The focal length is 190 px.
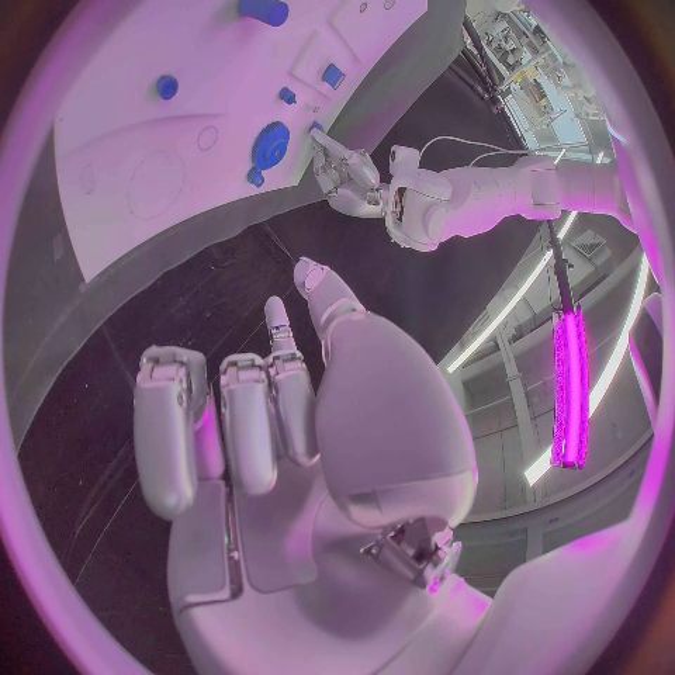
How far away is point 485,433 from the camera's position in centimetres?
199.3

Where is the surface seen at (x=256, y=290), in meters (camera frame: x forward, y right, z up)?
(0.826, -0.339, 0.175)

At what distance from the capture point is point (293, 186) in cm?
37.2

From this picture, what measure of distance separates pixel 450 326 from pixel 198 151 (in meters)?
1.42

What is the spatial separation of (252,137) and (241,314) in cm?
66.8

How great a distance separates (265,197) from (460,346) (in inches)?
102.98

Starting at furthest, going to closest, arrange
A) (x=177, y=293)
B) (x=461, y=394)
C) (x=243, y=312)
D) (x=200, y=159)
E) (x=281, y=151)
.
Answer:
1. (x=461, y=394)
2. (x=243, y=312)
3. (x=177, y=293)
4. (x=281, y=151)
5. (x=200, y=159)

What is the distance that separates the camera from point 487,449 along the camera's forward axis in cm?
186.1

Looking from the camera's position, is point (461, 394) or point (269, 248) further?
point (461, 394)

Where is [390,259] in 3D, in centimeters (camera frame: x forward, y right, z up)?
(100.7, 33.8, 35.4)

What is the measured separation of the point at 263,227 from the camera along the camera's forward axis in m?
0.88

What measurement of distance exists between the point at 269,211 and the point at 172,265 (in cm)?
22.9

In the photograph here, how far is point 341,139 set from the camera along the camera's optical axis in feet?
1.14

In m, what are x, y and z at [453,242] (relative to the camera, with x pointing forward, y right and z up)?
(0.915, 0.715, 0.443)

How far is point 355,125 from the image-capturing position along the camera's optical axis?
33.6 cm

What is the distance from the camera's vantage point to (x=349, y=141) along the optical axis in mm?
384

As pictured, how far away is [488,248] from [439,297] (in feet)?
1.45

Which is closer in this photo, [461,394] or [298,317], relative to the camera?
[298,317]

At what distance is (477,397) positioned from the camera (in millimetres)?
2260

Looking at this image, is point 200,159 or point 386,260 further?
point 386,260

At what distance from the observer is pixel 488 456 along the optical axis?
178.1 centimetres

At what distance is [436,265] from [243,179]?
1095mm

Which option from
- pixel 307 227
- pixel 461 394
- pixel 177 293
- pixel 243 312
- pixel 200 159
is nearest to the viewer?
pixel 200 159
